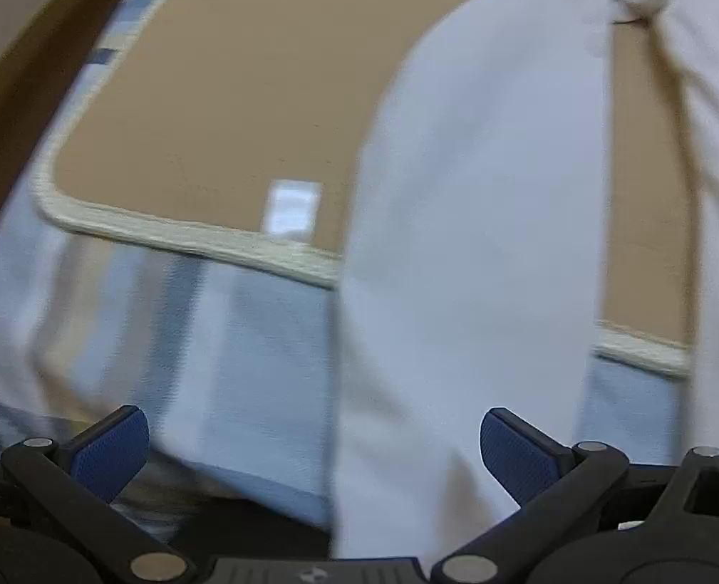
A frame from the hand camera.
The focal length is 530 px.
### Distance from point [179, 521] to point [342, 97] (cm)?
23.0cm

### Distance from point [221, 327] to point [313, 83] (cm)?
14.7cm

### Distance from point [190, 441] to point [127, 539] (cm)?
14.5cm

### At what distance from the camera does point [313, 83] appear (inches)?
11.0in

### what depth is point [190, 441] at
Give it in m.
0.201m

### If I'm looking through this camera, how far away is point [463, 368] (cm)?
21.6cm

